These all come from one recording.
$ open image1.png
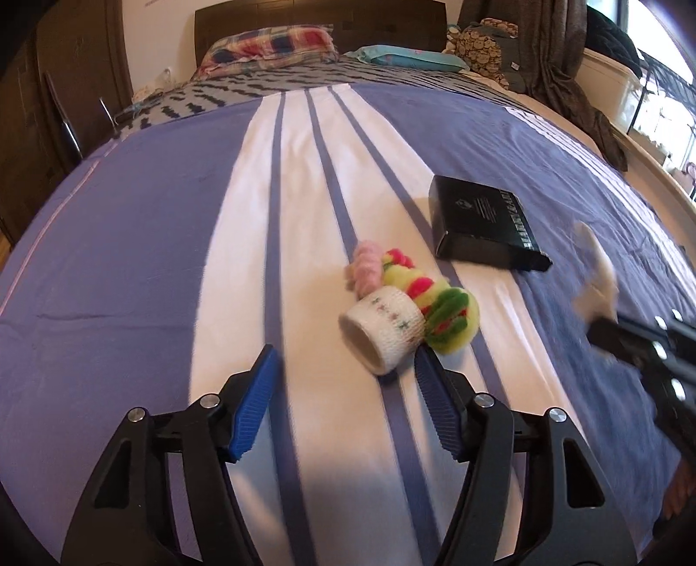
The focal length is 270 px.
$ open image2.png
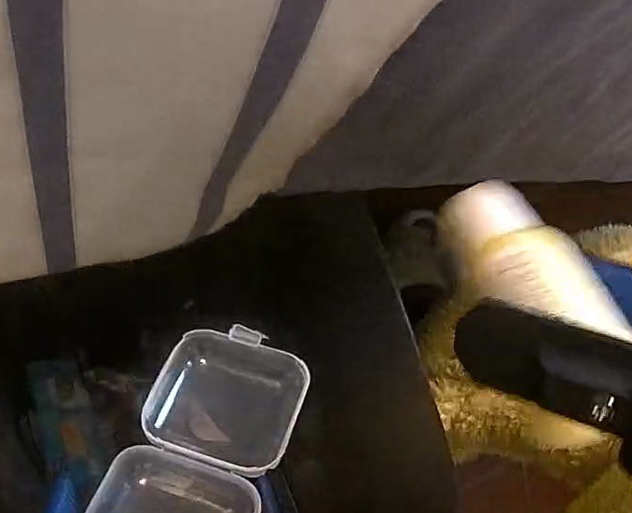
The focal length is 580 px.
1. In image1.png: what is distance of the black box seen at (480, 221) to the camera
6.1 inches.
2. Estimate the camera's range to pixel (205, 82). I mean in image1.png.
31.5 inches.
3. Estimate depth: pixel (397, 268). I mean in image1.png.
5.2 inches.
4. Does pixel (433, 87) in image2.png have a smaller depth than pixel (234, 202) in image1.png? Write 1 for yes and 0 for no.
1
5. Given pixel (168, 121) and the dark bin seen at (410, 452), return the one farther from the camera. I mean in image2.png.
The dark bin seen at (410, 452).
